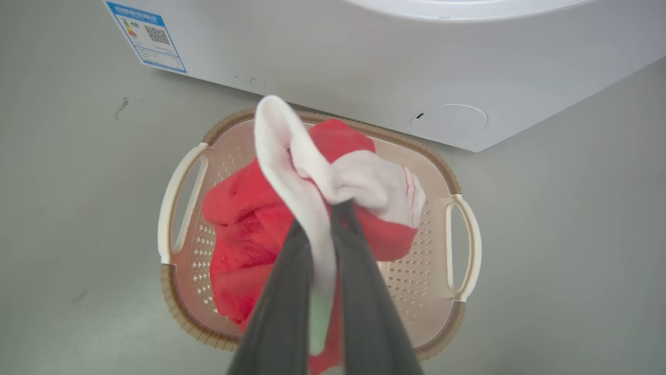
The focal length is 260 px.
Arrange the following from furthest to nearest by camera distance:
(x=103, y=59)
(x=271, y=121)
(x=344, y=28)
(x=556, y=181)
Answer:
(x=556, y=181), (x=103, y=59), (x=344, y=28), (x=271, y=121)

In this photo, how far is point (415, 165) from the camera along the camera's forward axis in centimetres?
33.8

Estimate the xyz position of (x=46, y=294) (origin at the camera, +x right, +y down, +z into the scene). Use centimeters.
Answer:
(-39.2, 15.5, 32.9)

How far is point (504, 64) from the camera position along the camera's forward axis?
29.1cm

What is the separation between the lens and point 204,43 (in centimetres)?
34.4

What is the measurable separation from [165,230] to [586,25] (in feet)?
1.417

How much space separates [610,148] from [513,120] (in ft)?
1.611

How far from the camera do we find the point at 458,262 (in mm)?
445

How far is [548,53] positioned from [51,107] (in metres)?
0.698

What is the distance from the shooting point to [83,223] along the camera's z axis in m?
0.360

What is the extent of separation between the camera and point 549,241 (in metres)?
0.503

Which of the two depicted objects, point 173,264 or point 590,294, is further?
point 590,294

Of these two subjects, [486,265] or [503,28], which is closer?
[503,28]

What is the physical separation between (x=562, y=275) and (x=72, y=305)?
825mm

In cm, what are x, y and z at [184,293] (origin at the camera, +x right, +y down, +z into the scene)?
(-13.3, 10.2, 23.0)

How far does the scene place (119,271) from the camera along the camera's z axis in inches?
13.96

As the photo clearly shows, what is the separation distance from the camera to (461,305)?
0.865 feet
